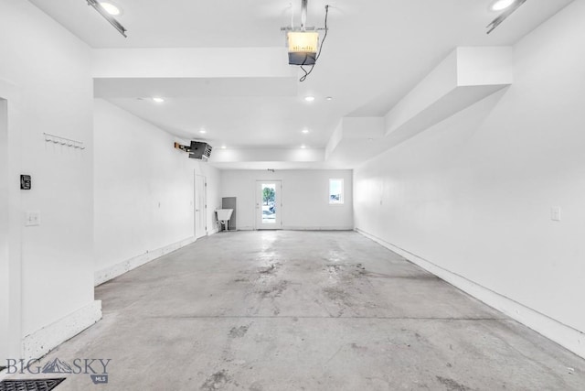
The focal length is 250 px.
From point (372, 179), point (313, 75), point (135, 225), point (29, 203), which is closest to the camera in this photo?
point (29, 203)

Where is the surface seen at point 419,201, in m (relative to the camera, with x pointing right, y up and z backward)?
(2.27, -0.11, -4.48)

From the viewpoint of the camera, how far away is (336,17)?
210cm

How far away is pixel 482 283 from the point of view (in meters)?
2.97

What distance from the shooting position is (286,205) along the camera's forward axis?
969cm

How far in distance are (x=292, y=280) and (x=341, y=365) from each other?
191 cm

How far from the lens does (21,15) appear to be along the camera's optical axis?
1905 mm

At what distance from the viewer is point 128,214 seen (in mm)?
4207

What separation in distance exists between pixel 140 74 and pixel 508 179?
3974 millimetres

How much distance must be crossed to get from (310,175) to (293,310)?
7241 millimetres

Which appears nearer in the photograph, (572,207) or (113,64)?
(572,207)

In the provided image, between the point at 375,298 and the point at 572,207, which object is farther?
the point at 375,298

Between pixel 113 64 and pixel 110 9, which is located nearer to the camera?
pixel 110 9

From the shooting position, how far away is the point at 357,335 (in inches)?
88.6

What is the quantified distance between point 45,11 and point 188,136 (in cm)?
409

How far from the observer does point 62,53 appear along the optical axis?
2.23 metres

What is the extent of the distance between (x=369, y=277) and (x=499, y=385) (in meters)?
2.21

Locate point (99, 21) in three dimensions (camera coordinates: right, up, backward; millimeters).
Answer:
(-1693, 1520, -2188)

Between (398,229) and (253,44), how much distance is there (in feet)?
14.9

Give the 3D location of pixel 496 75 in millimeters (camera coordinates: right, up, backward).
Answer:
(2074, 1216, -2537)

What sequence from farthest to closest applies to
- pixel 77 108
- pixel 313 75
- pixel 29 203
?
pixel 313 75 > pixel 77 108 > pixel 29 203

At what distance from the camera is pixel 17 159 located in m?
1.85

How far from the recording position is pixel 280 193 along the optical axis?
382 inches
